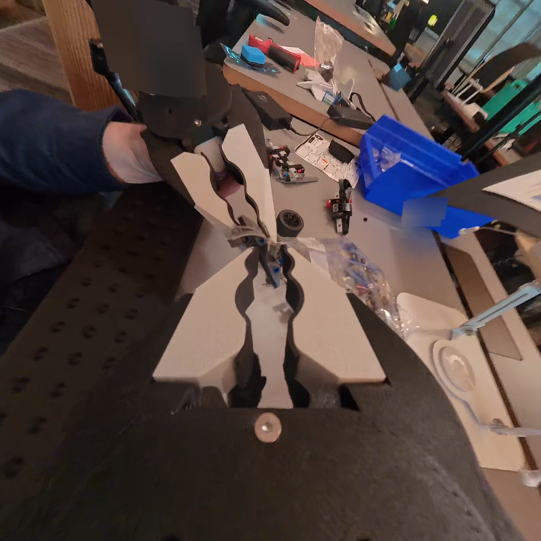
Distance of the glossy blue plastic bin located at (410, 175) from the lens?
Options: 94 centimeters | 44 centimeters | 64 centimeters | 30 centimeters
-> 44 centimeters
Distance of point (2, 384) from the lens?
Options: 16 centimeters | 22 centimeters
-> 16 centimeters
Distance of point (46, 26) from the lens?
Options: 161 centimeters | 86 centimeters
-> 161 centimeters
